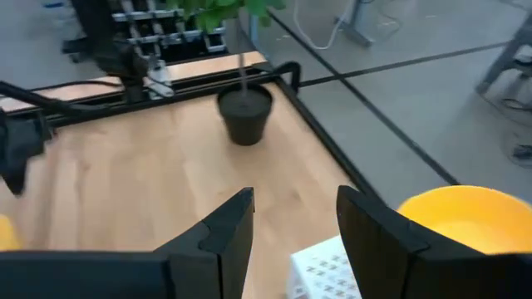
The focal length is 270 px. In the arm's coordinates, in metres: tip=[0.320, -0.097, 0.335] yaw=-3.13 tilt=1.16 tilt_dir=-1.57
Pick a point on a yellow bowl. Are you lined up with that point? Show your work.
Yellow bowl: pixel (479, 216)
Going straight down, the gripper lands: below the image
Offset right in the image ≈ 0.217 m
Offset up in the image ≈ 0.090 m
Image right, in the arm's axes = (cos(yaw), sin(yaw)) = (cos(-3.13), sin(-3.13)) = (-1.000, -0.012)
Image up, in the arm's axes = (-sin(yaw), cos(yaw)) = (0.012, -1.000)
Move = offset right × image right + offset up × image up = 0.217 × (-1.000, -0.012) + 0.090 × (0.012, -1.000) = (-0.216, -0.093) m
New position = tip + move = (0.320, -0.097) + (-0.216, -0.093) = (0.104, -0.190) m
Distance to move = √((-0.216)² + (-0.093)²) = 0.235 m
Lined up (within 0.02 m)? 0.235 ≥ 0.02, so no
